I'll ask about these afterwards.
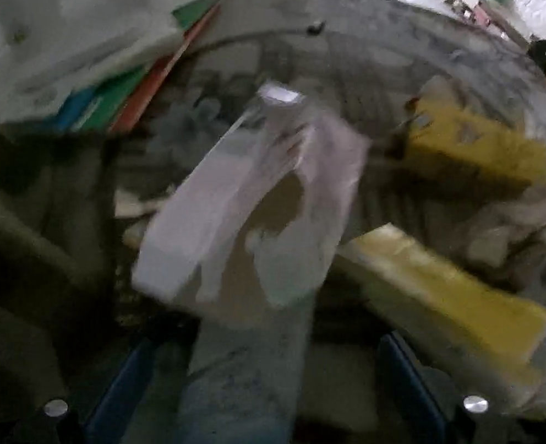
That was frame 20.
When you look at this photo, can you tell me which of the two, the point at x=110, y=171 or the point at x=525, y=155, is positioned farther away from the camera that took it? Comparing the point at x=110, y=171 with the point at x=525, y=155, the object at greater depth is the point at x=110, y=171.
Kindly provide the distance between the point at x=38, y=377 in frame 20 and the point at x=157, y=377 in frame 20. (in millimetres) Measured point to point, the point at x=38, y=377 in frame 20 and the point at x=157, y=377 in frame 20 are 79 mm apart.
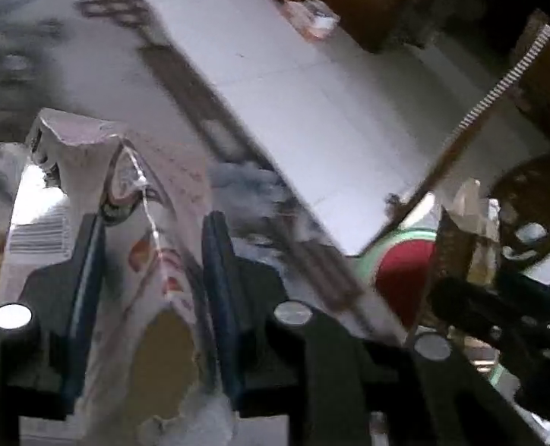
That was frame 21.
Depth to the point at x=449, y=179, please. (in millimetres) The depth of the point at x=449, y=179 is 2020 mm.
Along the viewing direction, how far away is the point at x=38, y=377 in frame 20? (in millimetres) The distance between the lens and the point at x=38, y=377 in frame 20 is 149 mm.
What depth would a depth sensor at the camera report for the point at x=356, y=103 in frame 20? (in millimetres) As far as I can tell, the point at x=356, y=103 in frame 20 is 298 mm from the camera.
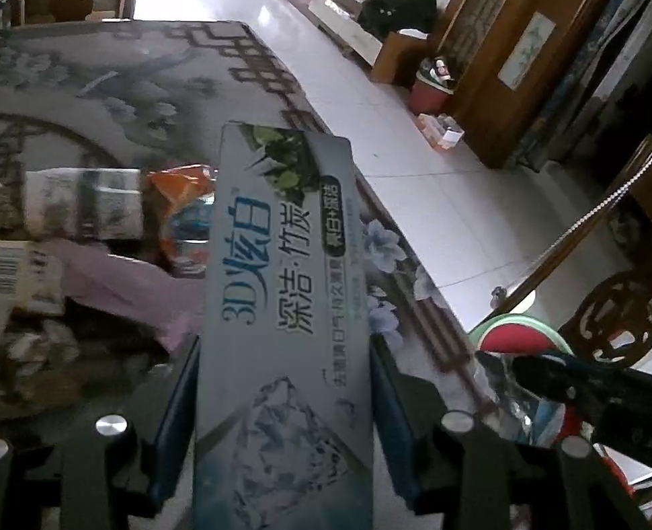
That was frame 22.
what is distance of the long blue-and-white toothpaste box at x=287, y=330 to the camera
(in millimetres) The range from the camera to the long blue-and-white toothpaste box at x=287, y=330 is 110 mm.
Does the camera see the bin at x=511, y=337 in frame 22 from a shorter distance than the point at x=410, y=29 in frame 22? Yes.
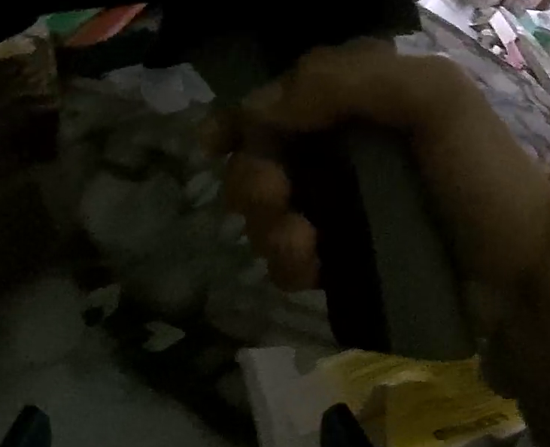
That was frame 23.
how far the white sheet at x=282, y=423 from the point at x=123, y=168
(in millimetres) The white sheet at x=282, y=423 and the point at x=123, y=168 sit about 148 mm from each other.
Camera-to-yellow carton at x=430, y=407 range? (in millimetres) The estimated depth of the yellow carton at x=430, y=407 from the camera is 179 mm.
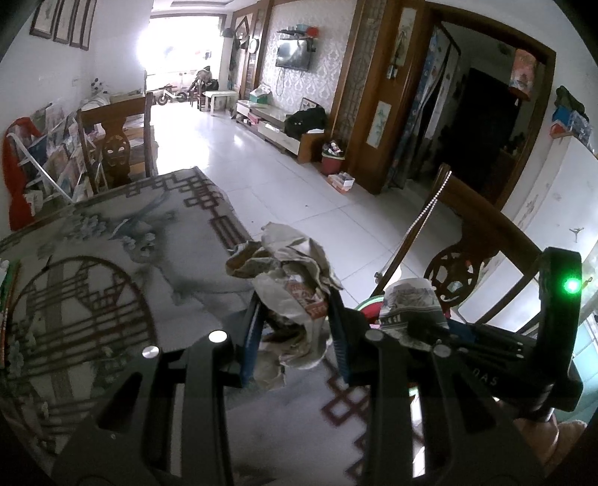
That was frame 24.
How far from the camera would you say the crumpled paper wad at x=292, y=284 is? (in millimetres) The estimated depth of the crumpled paper wad at x=292, y=284 from the camera is 104 mm.
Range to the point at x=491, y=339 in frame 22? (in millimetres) Relative to the camera, the point at x=491, y=339 in frame 22 sits at a depth of 536 mm.
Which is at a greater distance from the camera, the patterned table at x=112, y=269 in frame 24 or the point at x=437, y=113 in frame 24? Comparing how far the patterned table at x=112, y=269 in frame 24 and the point at x=437, y=113 in frame 24 are from the camera, the farther is the point at x=437, y=113 in frame 24.
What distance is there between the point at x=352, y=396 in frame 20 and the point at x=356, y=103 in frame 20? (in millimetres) distance from the point at x=352, y=396 in frame 20 to the point at x=356, y=103 in frame 20 is roughly 248 mm
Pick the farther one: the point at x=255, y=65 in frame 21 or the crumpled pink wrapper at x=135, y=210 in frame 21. Depth comparison of the point at x=255, y=65 in frame 21 and the crumpled pink wrapper at x=135, y=210 in frame 21: the farther is the point at x=255, y=65 in frame 21.
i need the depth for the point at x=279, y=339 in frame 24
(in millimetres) The depth of the point at x=279, y=339 in frame 24 is 106 mm.
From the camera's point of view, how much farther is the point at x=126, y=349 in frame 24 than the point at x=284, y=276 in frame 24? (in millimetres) From the viewpoint, the point at x=126, y=349 in frame 24 is farther than the point at x=284, y=276 in frame 24 by approximately 134 mm.
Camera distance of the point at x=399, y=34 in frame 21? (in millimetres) From where the picture was taken, the point at x=399, y=34 in frame 21 is about 2486 mm away.
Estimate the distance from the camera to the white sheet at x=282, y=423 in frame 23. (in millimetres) Relative to the camera, the white sheet at x=282, y=423 in frame 23 sits at a depth of 178 mm.
